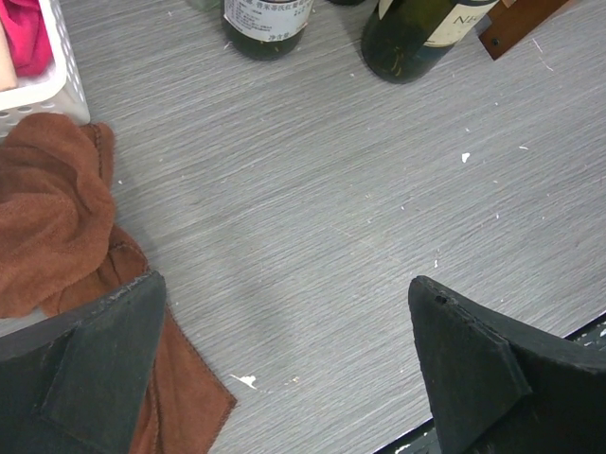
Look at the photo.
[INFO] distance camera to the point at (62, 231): 9.8 inches
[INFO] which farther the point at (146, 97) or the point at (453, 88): the point at (453, 88)
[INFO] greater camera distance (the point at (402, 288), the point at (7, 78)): the point at (402, 288)
